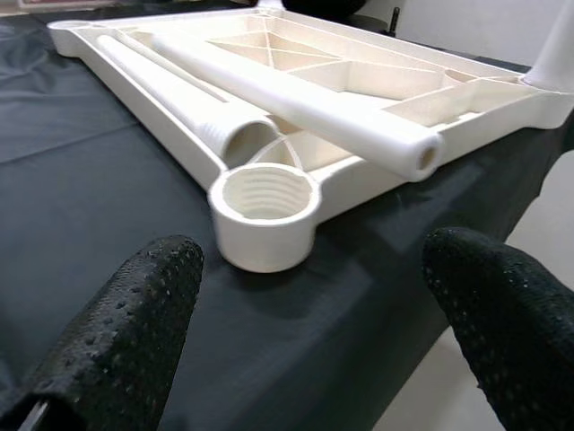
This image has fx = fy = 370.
In camera coordinates, the spot at pixel x=455, y=216 has a depth of 10.4 inches.
In camera coordinates, the spot at pixel x=60, y=359 has a depth of 2.1 inches.
In camera coordinates, the spot at pixel x=78, y=231 has a depth of 9.0 inches.
